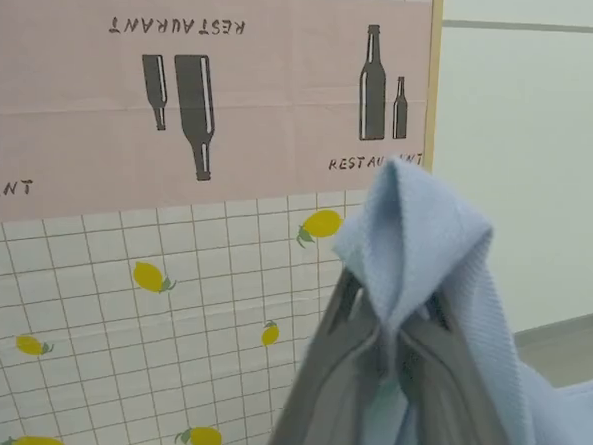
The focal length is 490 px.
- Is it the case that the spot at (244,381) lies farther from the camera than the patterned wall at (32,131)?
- yes
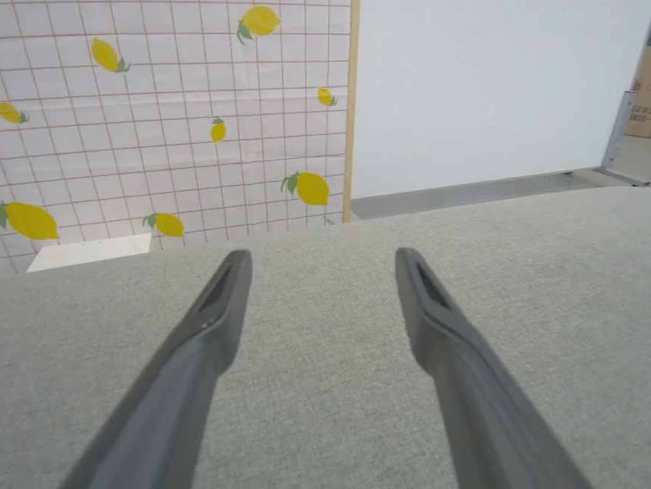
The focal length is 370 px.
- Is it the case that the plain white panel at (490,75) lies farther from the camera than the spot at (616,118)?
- no
